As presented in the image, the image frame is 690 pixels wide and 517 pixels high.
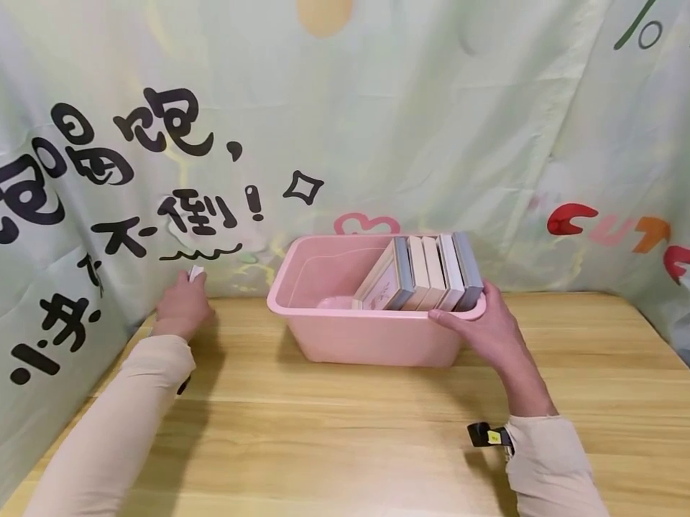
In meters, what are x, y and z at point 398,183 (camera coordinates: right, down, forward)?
(0.087, -0.136, 0.547)

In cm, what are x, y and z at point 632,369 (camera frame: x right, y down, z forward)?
(45.3, 19.3, 53.7)

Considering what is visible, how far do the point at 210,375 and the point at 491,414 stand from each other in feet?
1.546

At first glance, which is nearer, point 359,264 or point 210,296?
point 359,264

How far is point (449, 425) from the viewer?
0.494m

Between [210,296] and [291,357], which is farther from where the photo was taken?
[210,296]

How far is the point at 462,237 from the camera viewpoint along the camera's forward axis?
552 mm

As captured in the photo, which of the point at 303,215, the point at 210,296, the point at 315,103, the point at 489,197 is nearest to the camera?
the point at 315,103

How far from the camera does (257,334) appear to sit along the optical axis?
26.66 inches

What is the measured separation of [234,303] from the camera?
2.527 feet

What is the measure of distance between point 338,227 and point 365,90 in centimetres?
27.0

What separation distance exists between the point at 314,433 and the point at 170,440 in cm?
22.3

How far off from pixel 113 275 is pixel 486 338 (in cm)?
65.9

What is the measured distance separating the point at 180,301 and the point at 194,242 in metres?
0.199

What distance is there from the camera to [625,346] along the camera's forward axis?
56.7cm

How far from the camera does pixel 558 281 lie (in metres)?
0.681

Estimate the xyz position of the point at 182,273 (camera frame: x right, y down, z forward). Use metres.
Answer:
(-0.276, 0.028, 0.567)

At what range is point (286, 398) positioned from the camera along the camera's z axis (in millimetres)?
552

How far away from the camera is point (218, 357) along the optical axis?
2.091ft

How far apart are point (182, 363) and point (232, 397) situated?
0.596 ft

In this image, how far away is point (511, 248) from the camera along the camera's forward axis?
2.063 ft

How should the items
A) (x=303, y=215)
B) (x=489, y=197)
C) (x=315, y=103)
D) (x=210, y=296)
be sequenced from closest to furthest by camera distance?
(x=315, y=103)
(x=489, y=197)
(x=303, y=215)
(x=210, y=296)

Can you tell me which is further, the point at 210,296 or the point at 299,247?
the point at 210,296
